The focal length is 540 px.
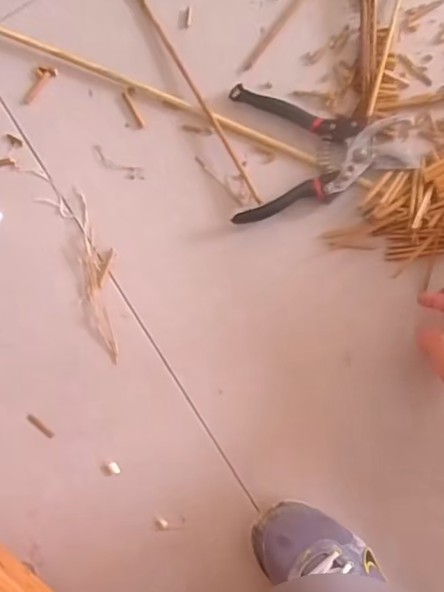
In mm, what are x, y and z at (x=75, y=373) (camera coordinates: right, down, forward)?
(-156, 87, 593)

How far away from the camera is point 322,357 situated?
22.68 inches

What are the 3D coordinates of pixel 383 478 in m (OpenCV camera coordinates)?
(0.172, 0.195, 0.544)

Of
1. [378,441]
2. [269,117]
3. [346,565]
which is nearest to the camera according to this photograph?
[346,565]

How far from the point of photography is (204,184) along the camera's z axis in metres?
0.607

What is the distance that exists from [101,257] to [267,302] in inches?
7.26

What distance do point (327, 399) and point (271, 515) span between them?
0.137m

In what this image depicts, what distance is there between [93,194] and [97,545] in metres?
0.379

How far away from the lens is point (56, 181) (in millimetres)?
628

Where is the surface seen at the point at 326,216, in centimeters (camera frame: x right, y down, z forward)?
(11.2, -8.1, 58.7)

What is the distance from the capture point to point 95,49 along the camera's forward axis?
63.9 centimetres

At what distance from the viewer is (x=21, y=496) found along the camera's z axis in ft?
1.900

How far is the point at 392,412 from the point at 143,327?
282 millimetres

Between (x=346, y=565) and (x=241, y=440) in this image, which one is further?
(x=241, y=440)

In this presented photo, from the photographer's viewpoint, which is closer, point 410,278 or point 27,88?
point 410,278

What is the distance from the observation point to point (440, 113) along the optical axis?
58.7 centimetres

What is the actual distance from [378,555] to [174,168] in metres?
0.466

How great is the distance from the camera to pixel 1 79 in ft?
2.110

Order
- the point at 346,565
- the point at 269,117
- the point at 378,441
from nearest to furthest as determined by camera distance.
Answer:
the point at 346,565 < the point at 378,441 < the point at 269,117

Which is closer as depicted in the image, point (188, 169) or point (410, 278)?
point (410, 278)

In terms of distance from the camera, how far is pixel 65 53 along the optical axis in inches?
25.22

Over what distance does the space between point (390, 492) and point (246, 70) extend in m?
0.473

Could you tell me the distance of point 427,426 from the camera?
1.773 ft
